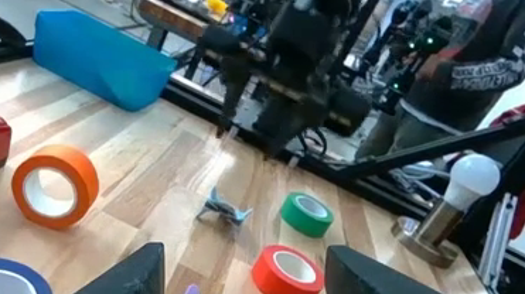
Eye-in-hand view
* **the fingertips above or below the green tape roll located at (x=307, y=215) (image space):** below
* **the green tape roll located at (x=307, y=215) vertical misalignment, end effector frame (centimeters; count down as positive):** 15.4
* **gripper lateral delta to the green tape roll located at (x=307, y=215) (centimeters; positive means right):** 10.9
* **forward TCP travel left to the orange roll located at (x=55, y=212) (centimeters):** 23.9
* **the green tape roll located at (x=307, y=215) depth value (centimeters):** 54.3
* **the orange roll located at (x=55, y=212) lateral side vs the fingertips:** left
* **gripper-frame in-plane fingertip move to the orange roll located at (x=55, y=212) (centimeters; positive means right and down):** (-13.0, 8.3)
